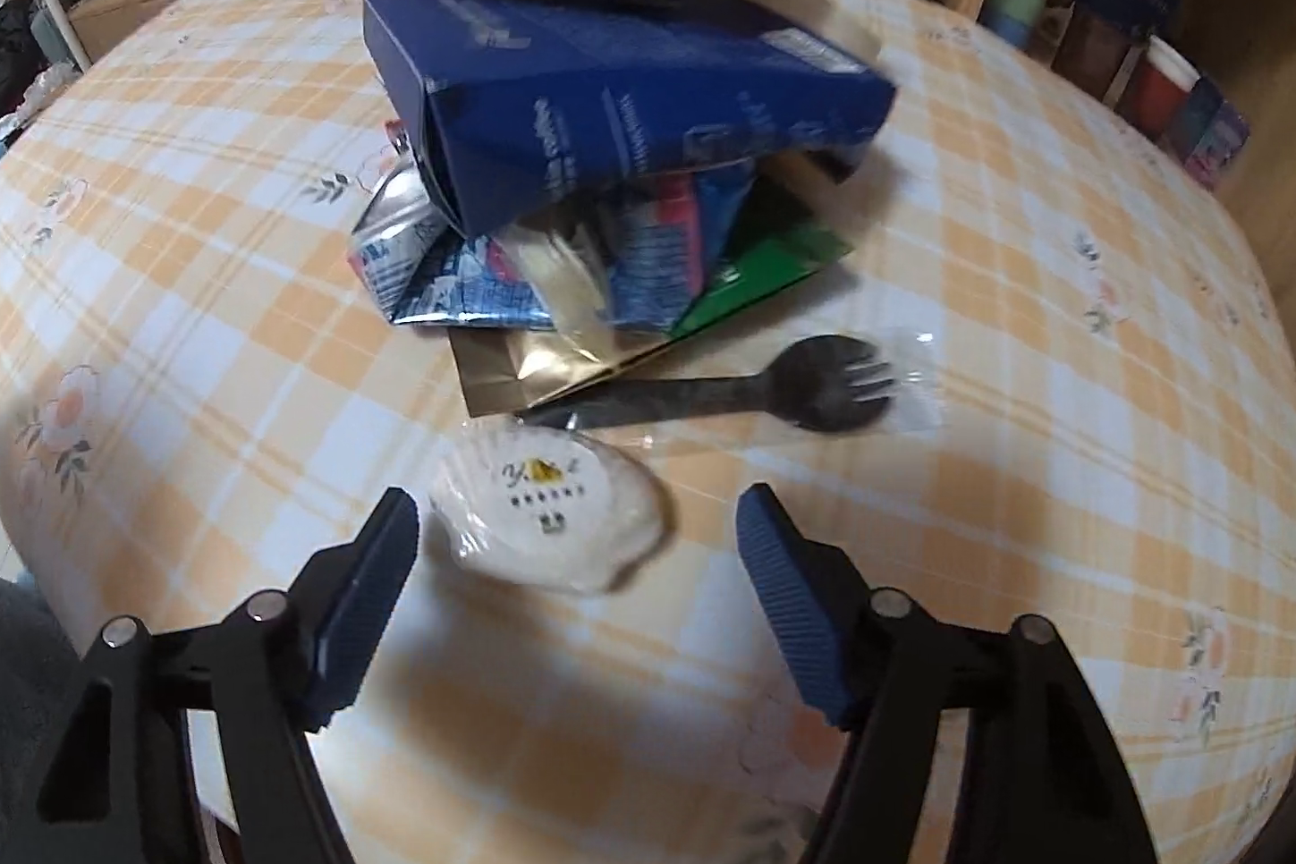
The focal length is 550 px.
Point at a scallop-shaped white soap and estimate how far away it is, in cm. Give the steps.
Position in the image: (537, 507)
Endpoints: (434, 486), (663, 531)
Span in pixels = √((663 − 434)² + (531 − 486)²) = 233 px
True span ≈ 5.2 cm
Depth = focal length × true span / span in pixels = 550 × 5.2 / 233 = 12.3 cm
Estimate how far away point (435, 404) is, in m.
0.145
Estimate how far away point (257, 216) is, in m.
0.186
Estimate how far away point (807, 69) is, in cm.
13.2
